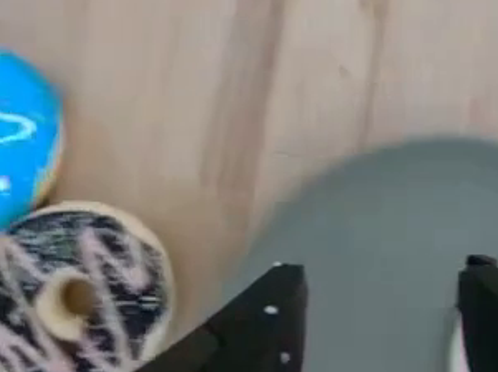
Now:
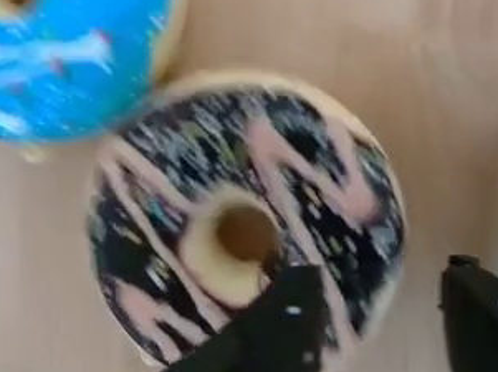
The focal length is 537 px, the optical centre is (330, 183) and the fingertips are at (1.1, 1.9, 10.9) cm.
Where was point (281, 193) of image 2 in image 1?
[96, 272]
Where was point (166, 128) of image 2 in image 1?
[35, 231]
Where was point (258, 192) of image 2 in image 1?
[84, 270]
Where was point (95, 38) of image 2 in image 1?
[3, 179]
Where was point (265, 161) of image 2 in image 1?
[88, 253]
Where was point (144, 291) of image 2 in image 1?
[8, 328]
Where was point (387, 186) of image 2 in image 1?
[158, 271]
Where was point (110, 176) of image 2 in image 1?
out of view
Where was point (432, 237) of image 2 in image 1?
[199, 300]
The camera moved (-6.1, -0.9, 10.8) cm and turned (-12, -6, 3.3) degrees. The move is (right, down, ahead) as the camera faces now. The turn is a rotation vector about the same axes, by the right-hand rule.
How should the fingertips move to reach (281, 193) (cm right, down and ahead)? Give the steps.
Same point in image 1: (96, 272)
Lens distortion: small
With the camera's turn undone = (96, 272) rotated by (12, 6, -3.3) degrees = (165, 168)
Shift in x = 165 - 281 = -116 px
Pixels from centre = 165 - 330 = -165 px
Depth = (focal length · move right - pixels from centre · move ahead) / shift = (537 · (-6.1) - (-165) · 10.8) / (-116) = (-3275.7 - (-1782)) / (-116) = -1493.7 / (-116) = 12.9 cm
Right of the camera = (x - centre x) · depth / focal length = (281 - 330) · 12.9 / 537 = -1.2 cm
Down from the camera = (y - centre y) · depth / focal length = (193 - 183) · 12.9 / 537 = 0.2 cm
From the fingertips = (right, down, depth) - fingertips = (-1.2, 0.2, 12.9) - (1.1, 1.9, 10.9) = (-2.3, -1.7, 2.0) cm
Between the fingers? no
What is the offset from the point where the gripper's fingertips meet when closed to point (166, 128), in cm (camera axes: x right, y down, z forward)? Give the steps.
Same point in image 1: (35, 231)
Lens distortion: too large to triangulate
Depth ≈ 12.7 cm
Right of the camera = (x - centre x) · depth / focal length = (166 - 330) · 12.7 / 537 = -3.9 cm
Down from the camera = (y - centre y) · depth / focal length = (128 - 183) · 12.7 / 537 = -1.3 cm
From the fingertips = (right, down, depth) - fingertips = (-3.9, -1.3, 12.7) - (1.1, 1.9, 10.9) = (-5.0, -3.2, 1.8) cm
Between the fingers? no
